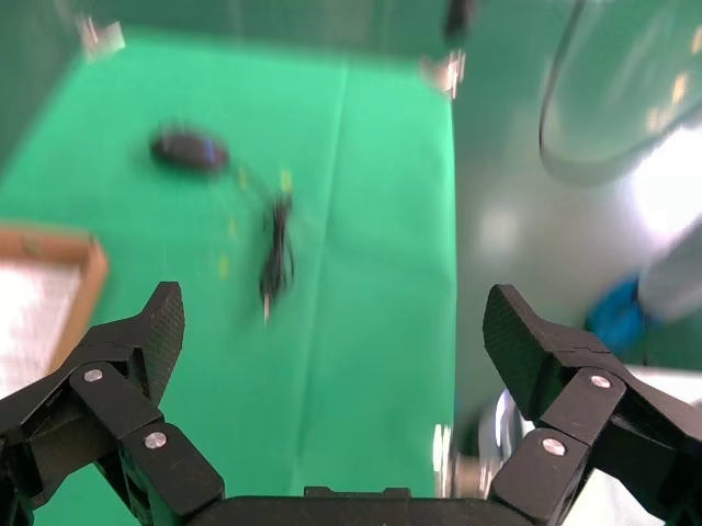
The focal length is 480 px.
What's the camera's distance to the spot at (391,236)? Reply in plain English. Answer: Relative to the camera, the spot at (391,236) sits at a depth of 0.59 meters.
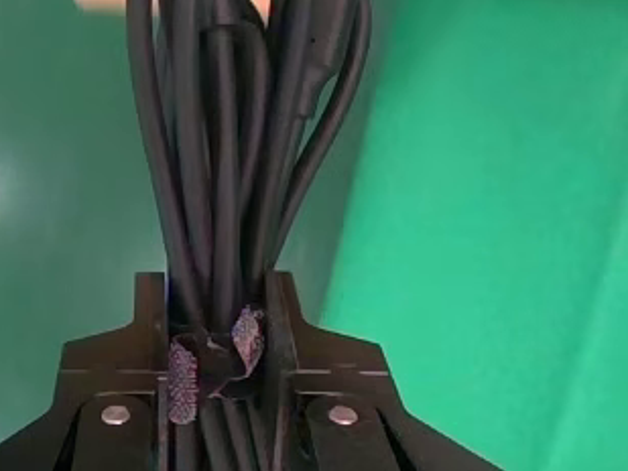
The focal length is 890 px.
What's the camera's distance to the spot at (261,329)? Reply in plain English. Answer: Relative to the camera, the spot at (261,329) sits at a depth of 0.16 meters.
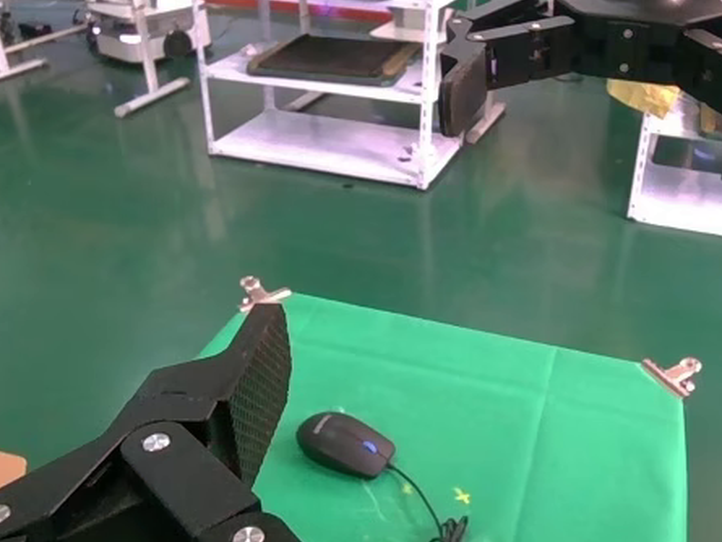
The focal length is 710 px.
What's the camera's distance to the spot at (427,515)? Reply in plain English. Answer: Relative to the camera, the spot at (427,515) sits at a depth of 0.68 meters.
